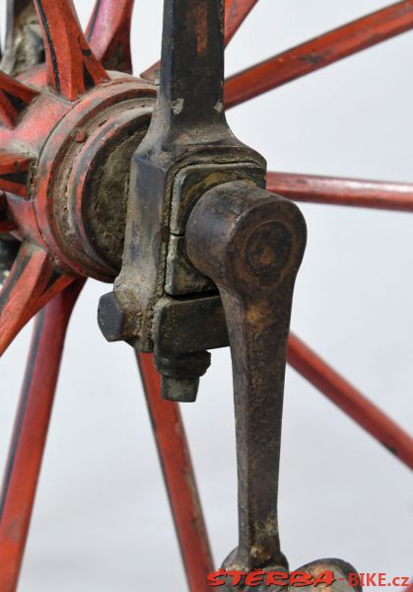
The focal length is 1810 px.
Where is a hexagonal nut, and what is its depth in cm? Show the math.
Pixel: (119, 316)
Edge pixels: (119, 289), (120, 340)
Size in the image = √((120 − 119)² + (340 − 289)²) = 51 px
Physical size ≈ 2.0 cm
Depth = focal length × physical size / size in the image = 1810 × 2.0 / 51 = 71.0 cm
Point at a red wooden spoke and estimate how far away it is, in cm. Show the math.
Pixel: (178, 478)
Edge pixels: (147, 353), (206, 588)
Size in the image = √((206 − 147)² + (588 − 353)²) = 242 px
Physical size ≈ 12.5 cm
Depth = focal length × physical size / size in the image = 1810 × 12.5 / 242 = 93.5 cm
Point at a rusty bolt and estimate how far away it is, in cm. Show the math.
Pixel: (182, 375)
Edge pixels: (163, 398), (202, 351)
Size in the image = √((202 − 163)² + (398 − 351)²) = 61 px
Physical size ≈ 2.4 cm
Depth = focal length × physical size / size in the image = 1810 × 2.4 / 61 = 71.2 cm
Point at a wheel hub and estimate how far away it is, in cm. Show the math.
Pixel: (81, 171)
Edge pixels: (67, 271), (110, 74)
Size in the image = √((110 − 67)² + (271 − 74)²) = 202 px
Physical size ≈ 8.5 cm
Depth = focal length × physical size / size in the image = 1810 × 8.5 / 202 = 76.2 cm
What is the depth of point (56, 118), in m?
0.77
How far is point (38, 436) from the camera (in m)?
0.87
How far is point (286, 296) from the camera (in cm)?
69.0
